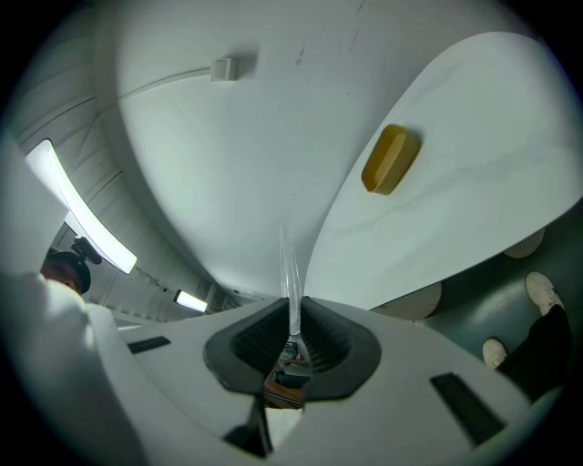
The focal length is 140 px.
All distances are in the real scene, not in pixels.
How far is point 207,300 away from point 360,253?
3.66 m

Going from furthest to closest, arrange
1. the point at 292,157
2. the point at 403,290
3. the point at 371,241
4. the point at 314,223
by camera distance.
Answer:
the point at 314,223, the point at 292,157, the point at 371,241, the point at 403,290

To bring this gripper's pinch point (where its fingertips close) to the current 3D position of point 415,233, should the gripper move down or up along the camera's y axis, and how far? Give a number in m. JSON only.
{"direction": "up", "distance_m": 0.051}

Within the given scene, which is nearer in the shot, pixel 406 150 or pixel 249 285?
pixel 406 150

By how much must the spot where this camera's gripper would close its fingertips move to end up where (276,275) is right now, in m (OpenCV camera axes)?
(-0.192, 0.475, 1.525)

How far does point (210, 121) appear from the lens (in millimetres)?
452

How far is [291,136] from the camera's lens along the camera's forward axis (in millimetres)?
481

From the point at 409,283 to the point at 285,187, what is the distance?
0.63m

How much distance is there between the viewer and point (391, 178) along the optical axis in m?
0.25

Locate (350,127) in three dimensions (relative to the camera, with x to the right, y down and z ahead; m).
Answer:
(0.211, -0.384, 0.414)

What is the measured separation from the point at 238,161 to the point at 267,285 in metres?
1.85

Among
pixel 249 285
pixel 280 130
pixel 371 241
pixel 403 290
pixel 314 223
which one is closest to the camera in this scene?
pixel 403 290

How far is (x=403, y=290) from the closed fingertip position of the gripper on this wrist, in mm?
225

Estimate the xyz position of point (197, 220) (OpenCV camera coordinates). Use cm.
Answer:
(-82.2, -9.9, 104.6)

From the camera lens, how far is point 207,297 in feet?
9.24

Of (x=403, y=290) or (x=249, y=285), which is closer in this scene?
(x=403, y=290)

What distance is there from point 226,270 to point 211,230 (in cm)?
99.7

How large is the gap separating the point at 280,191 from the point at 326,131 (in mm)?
366

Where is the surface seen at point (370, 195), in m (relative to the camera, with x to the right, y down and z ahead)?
(0.231, -0.111, 0.373)

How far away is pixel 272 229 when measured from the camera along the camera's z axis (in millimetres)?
960

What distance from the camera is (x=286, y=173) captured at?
619 mm

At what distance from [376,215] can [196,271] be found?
10.348ft

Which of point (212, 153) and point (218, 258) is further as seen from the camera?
point (218, 258)

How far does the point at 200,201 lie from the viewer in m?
0.86

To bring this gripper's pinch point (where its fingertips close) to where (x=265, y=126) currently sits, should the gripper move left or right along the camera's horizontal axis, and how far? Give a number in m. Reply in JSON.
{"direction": "left", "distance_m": 0.101}

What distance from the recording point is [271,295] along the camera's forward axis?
2.53 m

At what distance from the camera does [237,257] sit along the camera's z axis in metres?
1.42
